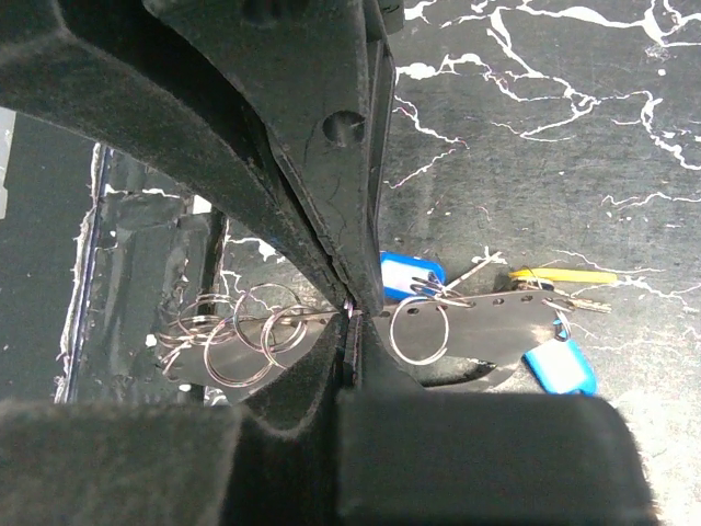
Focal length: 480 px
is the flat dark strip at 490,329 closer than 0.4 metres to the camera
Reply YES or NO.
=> YES.
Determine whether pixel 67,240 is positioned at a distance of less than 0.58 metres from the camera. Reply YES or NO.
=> YES.
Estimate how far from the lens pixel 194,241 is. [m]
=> 0.248
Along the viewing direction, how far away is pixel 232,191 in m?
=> 0.092
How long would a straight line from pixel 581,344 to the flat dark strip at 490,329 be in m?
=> 0.057
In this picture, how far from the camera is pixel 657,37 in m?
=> 0.225
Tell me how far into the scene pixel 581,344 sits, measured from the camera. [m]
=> 0.214
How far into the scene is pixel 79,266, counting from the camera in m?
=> 0.253
